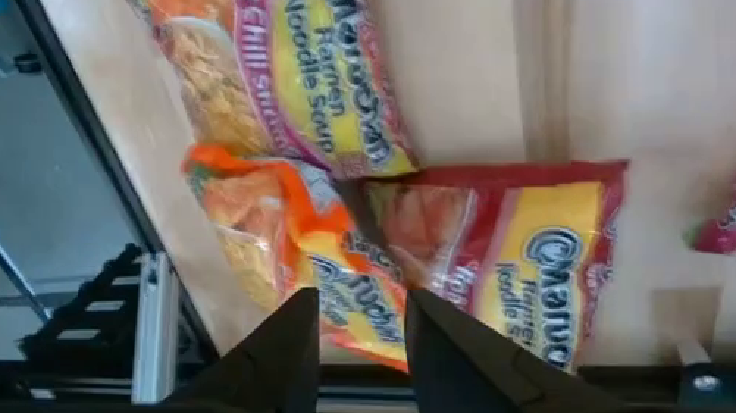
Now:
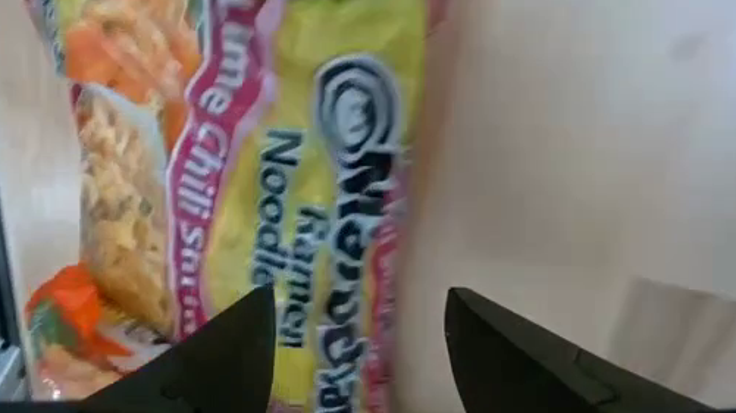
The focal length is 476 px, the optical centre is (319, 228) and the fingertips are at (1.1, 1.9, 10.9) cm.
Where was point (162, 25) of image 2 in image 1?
out of view
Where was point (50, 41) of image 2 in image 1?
[138, 4]
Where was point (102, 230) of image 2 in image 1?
[205, 109]
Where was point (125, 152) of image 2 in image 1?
[205, 50]
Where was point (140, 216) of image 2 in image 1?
[225, 87]
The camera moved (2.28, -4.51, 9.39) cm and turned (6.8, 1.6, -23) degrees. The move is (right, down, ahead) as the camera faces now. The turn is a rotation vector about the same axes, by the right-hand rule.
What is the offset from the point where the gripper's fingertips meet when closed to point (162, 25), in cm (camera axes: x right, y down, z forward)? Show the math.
Match in image 1: out of view, so can't triangulate
Estimated depth ≈ 10.7 cm
Right of the camera = (x - centre x) * depth / focal length = (162 - 319) * 10.7 / 476 = -3.5 cm
Down from the camera = (y - centre y) * depth / focal length = (25 - 228) * 10.7 / 476 = -4.6 cm
From the fingertips = (right, down, depth) - fingertips = (-3.5, -4.6, 10.7) - (1.1, 1.9, 10.9) = (-4.6, -6.5, -0.2) cm
Is that point where the fingertips would close? no
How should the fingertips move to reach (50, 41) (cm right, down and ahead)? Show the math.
Match in image 1: (138, 4)
Lens distortion: small
Corrected for the turn = (138, 4) rotated by (-6.8, -1.6, 23) degrees = (220, 15)
Disparity in x = 220 - 50 = 170 px
Pixels from centre = 220 - 319 = -99 px
Depth = (focal length * move right - pixels from centre * move ahead) / disparity = (476 * 2.28 - (-99) * 9.39) / 170 = (1085.28 - (-929.61)) / 170 = 2014.89 / 170 = 11.9 cm
Right of the camera = (x - centre x) * depth / focal length = (50 - 319) * 11.9 / 476 = -6.7 cm
Down from the camera = (y - centre y) * depth / focal length = (41 - 228) * 11.9 / 476 = -4.7 cm
From the fingertips = (right, down, depth) - fingertips = (-6.7, -4.7, 11.9) - (1.1, 1.9, 10.9) = (-7.8, -6.6, 1.0) cm
Is that point where the fingertips would close? no
